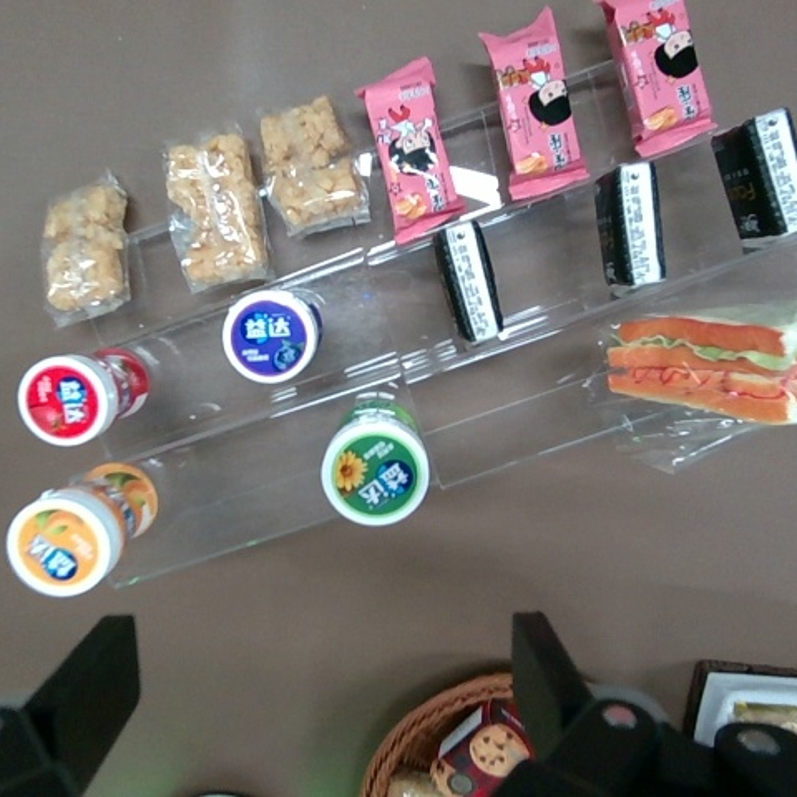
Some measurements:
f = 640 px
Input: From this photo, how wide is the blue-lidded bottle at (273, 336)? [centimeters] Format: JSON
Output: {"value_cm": 5.7}
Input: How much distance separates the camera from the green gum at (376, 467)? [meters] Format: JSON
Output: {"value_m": 0.325}
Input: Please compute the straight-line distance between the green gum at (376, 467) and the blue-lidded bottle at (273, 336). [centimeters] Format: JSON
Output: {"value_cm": 10.9}
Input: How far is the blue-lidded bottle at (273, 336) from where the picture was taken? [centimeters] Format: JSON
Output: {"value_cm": 38.0}
